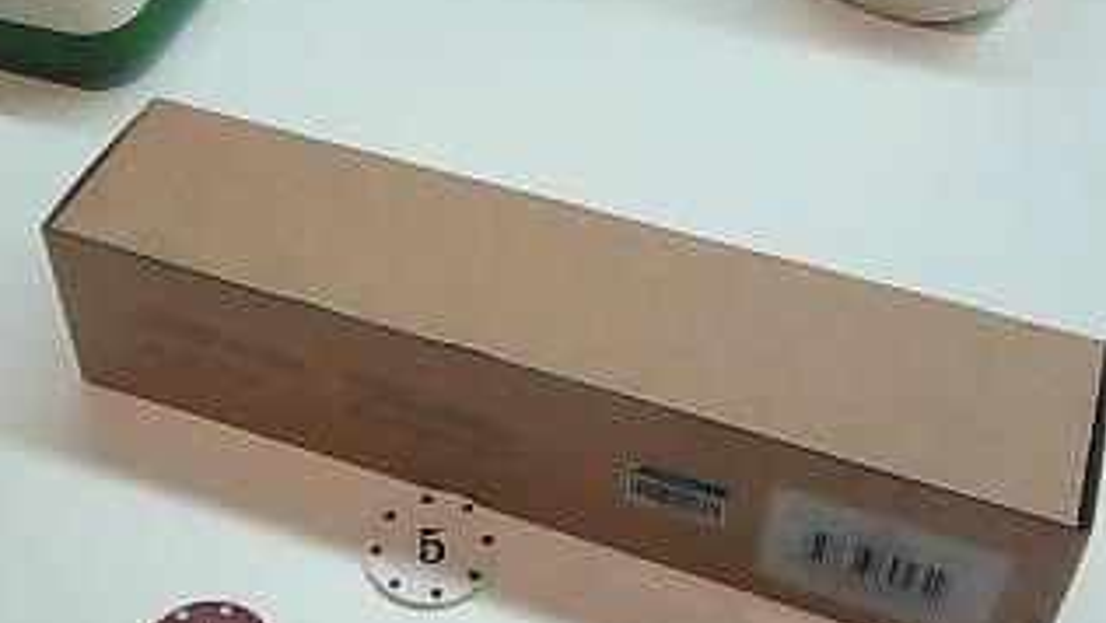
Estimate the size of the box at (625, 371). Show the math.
True size ≈ 29.0 cm
Opposite edges: (67, 194), (1091, 519)
Size in pixels = sqrt((1091 - 67)^2 + (519 - 194)^2) = 1074 px
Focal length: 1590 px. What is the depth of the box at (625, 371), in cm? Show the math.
Distance = focal length * true size / size in pixels = 1590 * 29.0 / 1074 = 42.9 cm
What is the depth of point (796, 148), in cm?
57.2
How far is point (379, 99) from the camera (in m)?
0.598
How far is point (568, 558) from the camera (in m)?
0.455
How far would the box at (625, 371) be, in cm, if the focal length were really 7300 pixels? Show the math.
Distance = focal length * true size / size in pixels = 7300 * 29.0 / 1074 = 197.1 cm
